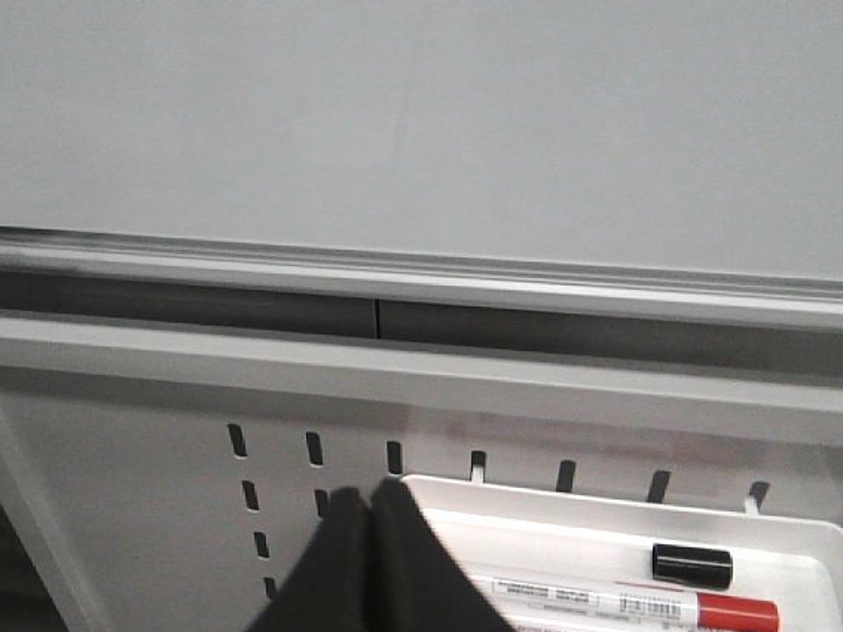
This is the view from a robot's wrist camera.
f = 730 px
Prompt: From the red-capped marker seen at column 635, row 604, how far is the marker tray seen at column 531, row 503? Measure in centimetres. Just the number.
Response: 6.1

Prompt: The loose black cap — depth? Measure in centimetres. Just the number.
Response: 32.4

Prompt: Do you know how wide the loose black cap is? Measure in centimetres. Just the number.
Response: 1.7

